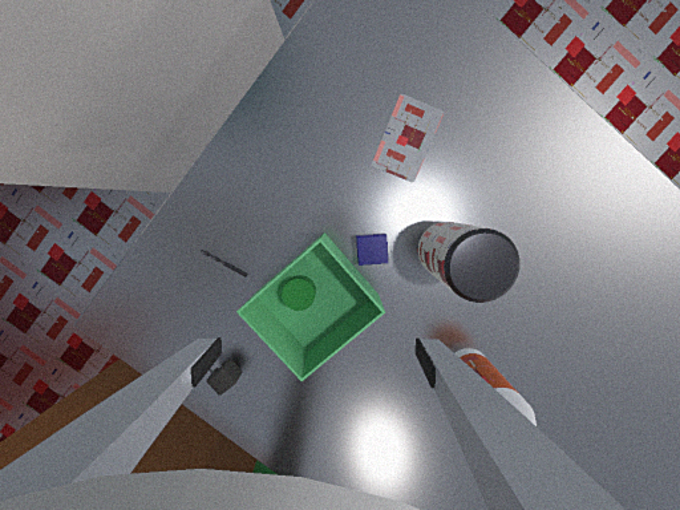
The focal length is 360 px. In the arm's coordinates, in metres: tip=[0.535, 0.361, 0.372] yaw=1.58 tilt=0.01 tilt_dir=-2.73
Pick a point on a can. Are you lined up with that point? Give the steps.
Can: pixel (470, 259)
Going straight down, the gripper lands at: (335, 251)
Error right in the image ≈ 0.119 m
Error up in the image ≈ 0.010 m (as if seen from straight overhead; perspective puts the point's pixel below the landing spot)
Image right, in the arm's axes = (cos(yaw), sin(yaw)) = (cos(1.58), sin(1.58)) = (-0.009, 1.000)
Image up, in the arm's axes = (-sin(yaw), cos(yaw)) = (-1.000, -0.009)
Move = error right · image right + error up · image up = 0.119 · (-0.009, 1.000) + 0.010 · (-1.000, -0.009) = (-0.011, 0.119) m
Target = tip + move = (0.535, 0.361) + (-0.011, 0.119) = (0.524, 0.480) m
Distance to move = √((-0.011)² + 0.119²) = 0.120 m
Lined up (within 0.02 m)? 0.120 ≥ 0.02, so no
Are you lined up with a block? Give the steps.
Block: pixel (372, 249)
Going straight down, the gripper lands at: (335, 251)
Error right in the image ≈ 0.043 m
Error up in the image ≈ 0.006 m
Image right, in the arm's axes = (cos(yaw), sin(yaw)) = (cos(1.58), sin(1.58)) = (-0.009, 1.000)
Image up, in the arm's axes = (-sin(yaw), cos(yaw)) = (-1.000, -0.009)
Move = error right · image right + error up · image up = 0.043 · (-0.009, 1.000) + 0.006 · (-1.000, -0.009) = (-0.006, 0.043) m
Target = tip + move = (0.535, 0.361) + (-0.006, 0.043) = (0.529, 0.404) m
Distance to move = √((-0.006)² + 0.043²) = 0.043 m
Lined up (within 0.02 m)? 0.043 ≥ 0.02, so no
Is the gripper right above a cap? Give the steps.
Cap: pixel (299, 292)
Going straight down, the gripper lands at: (335, 251)
Error right in the image ≈ -0.040 m
Error up in the image ≈ -0.045 m
Image right, in the arm's axes = (cos(yaw), sin(yaw)) = (cos(1.58), sin(1.58)) = (-0.009, 1.000)
Image up, in the arm's axes = (-sin(yaw), cos(yaw)) = (-1.000, -0.009)
Move = error right · image right + error up · image up = -0.040 · (-0.009, 1.000) + (-0.045) · (-1.000, -0.009) = (0.045, -0.040) m
Target = tip + move = (0.535, 0.361) + (0.045, -0.040) = (0.580, 0.321) m
Distance to move = √(0.045² + (-0.040)²) = 0.060 m
Lined up (within 0.02 m)? 0.060 ≥ 0.02, so no
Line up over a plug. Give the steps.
Plug: pixel (223, 376)
Going straight down, the gripper lands at: (335, 251)
Error right in the image ≈ -0.130 m
Error up in the image ≈ -0.142 m
Image right, in the arm's axes = (cos(yaw), sin(yaw)) = (cos(1.58), sin(1.58)) = (-0.009, 1.000)
Image up, in the arm's axes = (-sin(yaw), cos(yaw)) = (-1.000, -0.009)
Move = error right · image right + error up · image up = -0.130 · (-0.009, 1.000) + (-0.142) · (-1.000, -0.009) = (0.143, -0.129) m
Target = tip + move = (0.535, 0.361) + (0.143, -0.129) = (0.678, 0.232) m
Distance to move = √(0.143² + (-0.129)²) = 0.193 m
Lined up already (within 0.02 m)? 0.193 ≥ 0.02, so no
